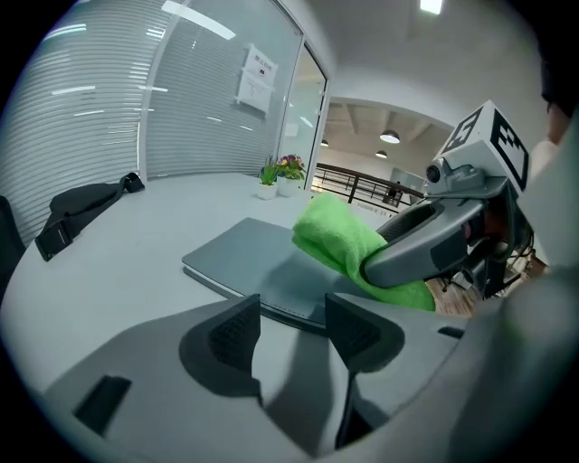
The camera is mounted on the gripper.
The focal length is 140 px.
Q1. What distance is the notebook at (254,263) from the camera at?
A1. Approx. 145 mm

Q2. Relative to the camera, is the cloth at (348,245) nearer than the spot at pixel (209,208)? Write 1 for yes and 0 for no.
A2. 1

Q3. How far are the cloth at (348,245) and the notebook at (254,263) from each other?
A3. Approx. 101 mm

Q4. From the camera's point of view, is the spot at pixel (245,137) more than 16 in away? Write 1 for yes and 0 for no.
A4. 1

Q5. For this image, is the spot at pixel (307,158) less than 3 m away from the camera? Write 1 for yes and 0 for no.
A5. 1

